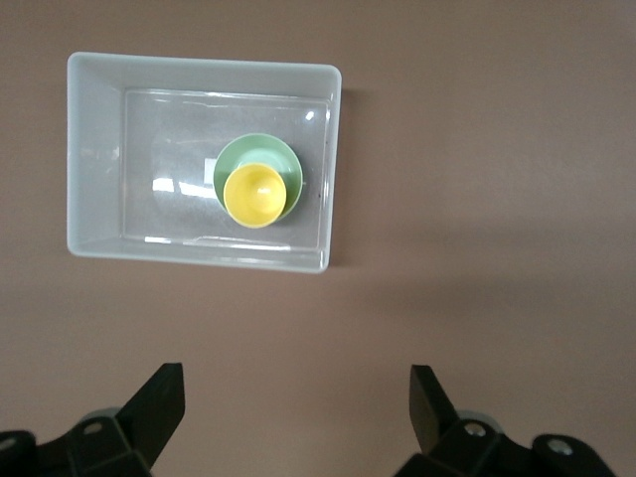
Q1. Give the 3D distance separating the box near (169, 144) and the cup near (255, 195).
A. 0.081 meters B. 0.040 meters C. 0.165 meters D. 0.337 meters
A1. C

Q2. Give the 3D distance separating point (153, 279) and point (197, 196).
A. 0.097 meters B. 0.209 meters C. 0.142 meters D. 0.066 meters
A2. C

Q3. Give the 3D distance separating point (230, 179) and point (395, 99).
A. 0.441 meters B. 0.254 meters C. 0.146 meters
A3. B

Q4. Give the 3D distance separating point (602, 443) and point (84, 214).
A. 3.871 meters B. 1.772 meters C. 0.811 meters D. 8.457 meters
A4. C

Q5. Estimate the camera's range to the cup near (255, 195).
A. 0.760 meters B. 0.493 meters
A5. B

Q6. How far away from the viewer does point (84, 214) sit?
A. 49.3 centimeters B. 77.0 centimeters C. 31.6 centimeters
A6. A

